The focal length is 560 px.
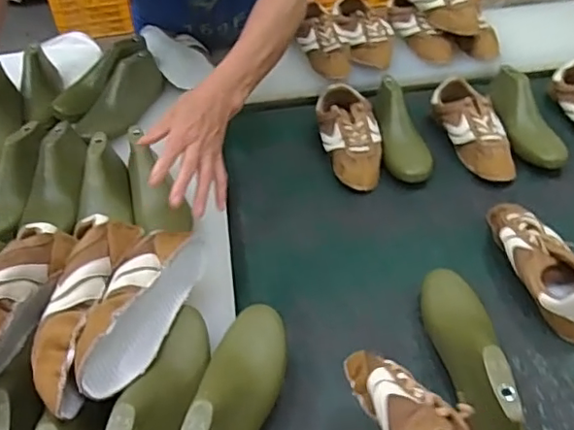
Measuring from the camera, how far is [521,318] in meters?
0.742

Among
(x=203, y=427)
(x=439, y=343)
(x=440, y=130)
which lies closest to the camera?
(x=203, y=427)

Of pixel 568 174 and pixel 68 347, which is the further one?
pixel 568 174

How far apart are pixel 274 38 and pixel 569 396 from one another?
0.576 metres

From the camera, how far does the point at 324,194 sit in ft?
3.112

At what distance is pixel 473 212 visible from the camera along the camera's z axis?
86.5 cm

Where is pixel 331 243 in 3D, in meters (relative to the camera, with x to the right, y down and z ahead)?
(0.067, 0.042, 0.852)

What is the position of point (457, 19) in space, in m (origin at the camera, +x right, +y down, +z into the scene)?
(0.334, -0.382, 1.123)

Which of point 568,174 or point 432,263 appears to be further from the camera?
point 568,174

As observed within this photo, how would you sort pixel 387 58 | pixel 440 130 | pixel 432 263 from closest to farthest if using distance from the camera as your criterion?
pixel 432 263 → pixel 440 130 → pixel 387 58

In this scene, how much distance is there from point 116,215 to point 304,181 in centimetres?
33.1

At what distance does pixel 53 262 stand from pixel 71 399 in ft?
0.494

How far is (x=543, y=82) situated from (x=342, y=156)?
46.1 cm

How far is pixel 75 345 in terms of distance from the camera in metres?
0.535

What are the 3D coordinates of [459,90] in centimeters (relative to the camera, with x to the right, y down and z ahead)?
(32.0, -23.1, 106.3)

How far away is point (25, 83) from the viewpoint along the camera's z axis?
3.469 ft

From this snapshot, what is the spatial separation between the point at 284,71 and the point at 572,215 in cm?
59.8

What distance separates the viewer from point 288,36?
79.3 cm

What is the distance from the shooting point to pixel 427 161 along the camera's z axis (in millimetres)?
948

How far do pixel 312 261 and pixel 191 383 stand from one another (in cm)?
29.4

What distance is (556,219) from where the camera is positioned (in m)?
0.894

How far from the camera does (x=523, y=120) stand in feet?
3.268

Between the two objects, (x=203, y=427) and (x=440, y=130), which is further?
(x=440, y=130)
